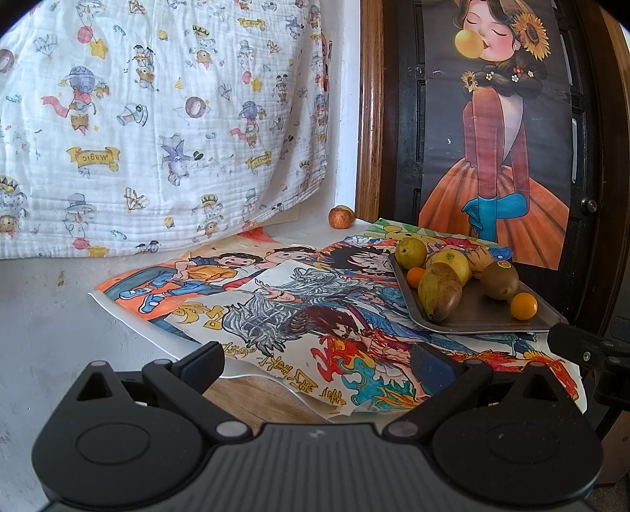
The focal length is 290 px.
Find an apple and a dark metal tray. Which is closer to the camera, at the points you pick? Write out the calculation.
Apple: pixel (340, 217), depth: about 77.5 cm
Dark metal tray: pixel (477, 313), depth: about 30.8 cm
Comparison: 30.8 < 77.5
Answer: dark metal tray
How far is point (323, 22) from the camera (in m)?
0.62
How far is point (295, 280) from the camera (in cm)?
38.1
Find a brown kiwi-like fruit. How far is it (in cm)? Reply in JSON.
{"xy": [499, 278], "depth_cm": 32.5}
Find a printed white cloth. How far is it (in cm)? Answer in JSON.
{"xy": [154, 125], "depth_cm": 30.6}
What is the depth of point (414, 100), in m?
0.90
